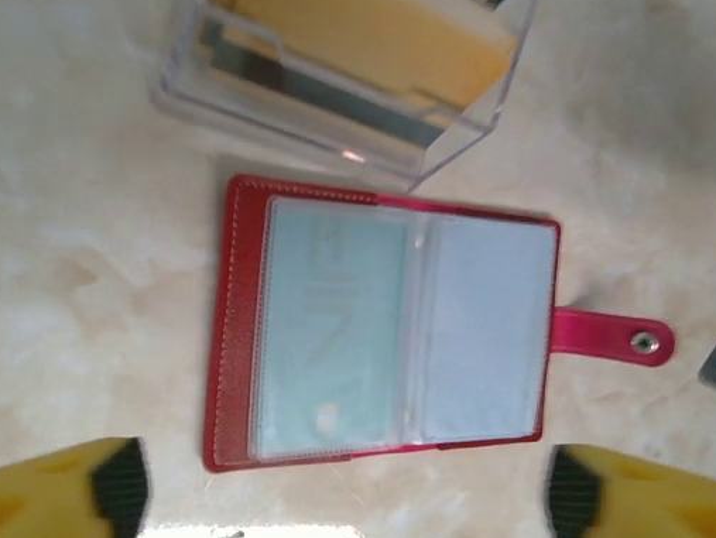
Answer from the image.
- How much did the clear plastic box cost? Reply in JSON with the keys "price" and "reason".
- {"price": null, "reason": "The price can't be told from the photo."}
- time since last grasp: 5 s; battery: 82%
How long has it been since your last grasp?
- 5 s
- Find the distance between the point at 329,269 and the camera. Report lengths in cm. Roughly is fine.
- Roughly 20cm
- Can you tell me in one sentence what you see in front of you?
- An open red and pink card holder with clear plastic sleeves lies on a mottled beige surface, next to a clear plastic box with something yellowish and grey in it, and yellow and dark gripper fingers show at the bottom corners.
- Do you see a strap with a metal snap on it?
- Yes, on the right.
